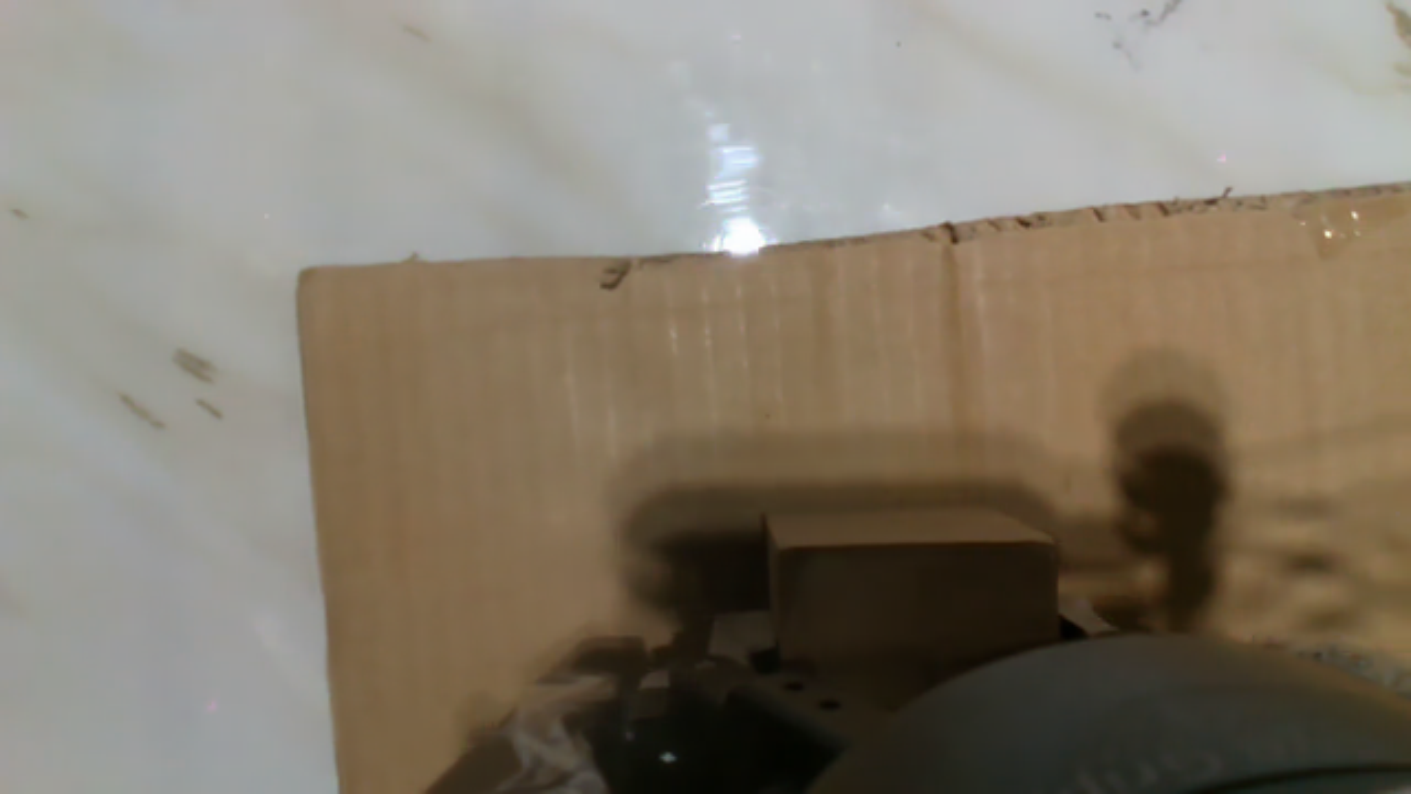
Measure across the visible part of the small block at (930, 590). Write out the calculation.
True span ≈ 4.5 cm
Opposite edges: (772, 596), (1056, 587)
Apparent span = √((1056 − 772)² + (596 − 587)²) = 284 px
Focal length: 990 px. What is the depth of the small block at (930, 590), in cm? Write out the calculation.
Distance = focal length × true span ÷ apparent span = 990 × 4.5 ÷ 284 = 15.7 cm
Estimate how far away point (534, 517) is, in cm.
22.6
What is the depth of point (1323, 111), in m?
0.233
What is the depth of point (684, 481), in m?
0.228
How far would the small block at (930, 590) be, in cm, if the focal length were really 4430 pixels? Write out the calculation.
Distance = focal length × true span ÷ apparent span = 4430 × 4.5 ÷ 284 = 70.2 cm
